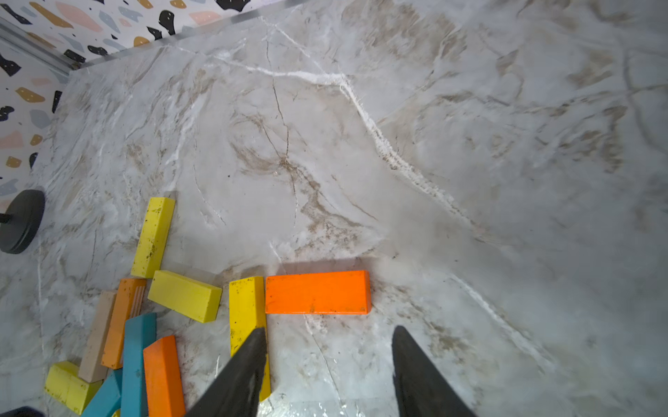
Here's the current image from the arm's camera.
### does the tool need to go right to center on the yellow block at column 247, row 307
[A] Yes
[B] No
B

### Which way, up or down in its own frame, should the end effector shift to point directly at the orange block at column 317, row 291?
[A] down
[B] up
A

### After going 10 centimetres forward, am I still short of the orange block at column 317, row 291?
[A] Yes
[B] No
B

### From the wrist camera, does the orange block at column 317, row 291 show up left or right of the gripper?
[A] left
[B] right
A

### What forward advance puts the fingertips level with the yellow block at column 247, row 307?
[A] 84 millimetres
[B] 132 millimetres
A

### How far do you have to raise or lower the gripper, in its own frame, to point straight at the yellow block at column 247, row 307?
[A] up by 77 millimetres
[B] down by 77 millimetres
B

